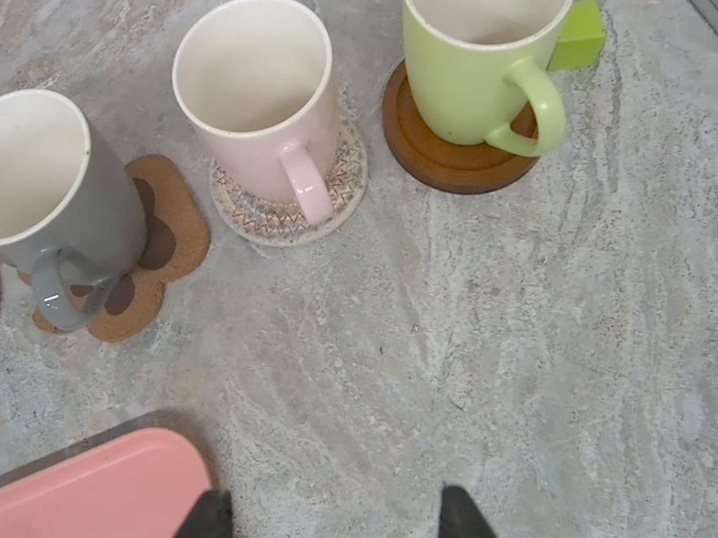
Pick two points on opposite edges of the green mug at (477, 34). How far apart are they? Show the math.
Actual size ≈ 7.5 cm
Opposite edges: (403, 30), (560, 40)
Apparent size = √((560 − 403)² + (40 − 30)²) = 157 px
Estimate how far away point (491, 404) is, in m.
0.306
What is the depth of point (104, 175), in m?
0.287
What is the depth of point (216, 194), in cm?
37.4
